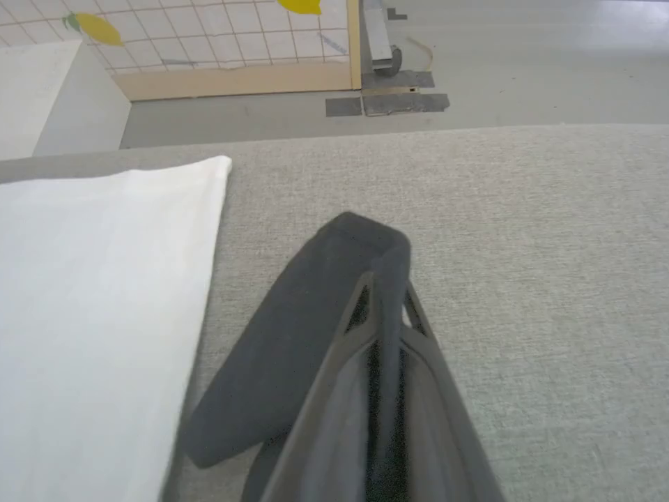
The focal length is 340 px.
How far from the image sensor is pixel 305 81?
2.260ft

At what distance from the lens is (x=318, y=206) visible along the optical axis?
0.183 meters

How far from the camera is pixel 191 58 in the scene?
64.9cm

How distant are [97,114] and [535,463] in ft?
2.608

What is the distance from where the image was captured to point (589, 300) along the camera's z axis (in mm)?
145

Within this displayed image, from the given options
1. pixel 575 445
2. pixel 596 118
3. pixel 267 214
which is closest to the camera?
pixel 575 445

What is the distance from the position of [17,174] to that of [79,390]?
0.500ft

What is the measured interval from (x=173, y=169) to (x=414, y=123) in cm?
56.1

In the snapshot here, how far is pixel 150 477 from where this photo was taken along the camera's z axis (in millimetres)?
129

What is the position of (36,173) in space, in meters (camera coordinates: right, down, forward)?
(-0.177, -0.046, 0.218)

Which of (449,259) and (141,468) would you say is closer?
(141,468)

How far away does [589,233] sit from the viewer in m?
0.162

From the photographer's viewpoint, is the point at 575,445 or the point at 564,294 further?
the point at 564,294

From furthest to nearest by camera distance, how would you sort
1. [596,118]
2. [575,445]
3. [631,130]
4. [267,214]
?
1. [596,118]
2. [631,130]
3. [267,214]
4. [575,445]

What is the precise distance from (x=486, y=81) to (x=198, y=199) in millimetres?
725

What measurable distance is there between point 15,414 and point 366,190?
0.180 metres

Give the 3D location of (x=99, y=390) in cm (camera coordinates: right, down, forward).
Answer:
(-9.4, 5.6, 14.5)

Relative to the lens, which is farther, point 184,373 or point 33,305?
point 33,305

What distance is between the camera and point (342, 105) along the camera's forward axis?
69.6 centimetres

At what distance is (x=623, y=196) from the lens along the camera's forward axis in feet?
0.562

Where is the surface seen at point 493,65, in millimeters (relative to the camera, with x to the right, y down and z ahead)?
(350, -407, 715)

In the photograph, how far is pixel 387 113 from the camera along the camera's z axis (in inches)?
26.63

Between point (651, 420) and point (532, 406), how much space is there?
0.049 m
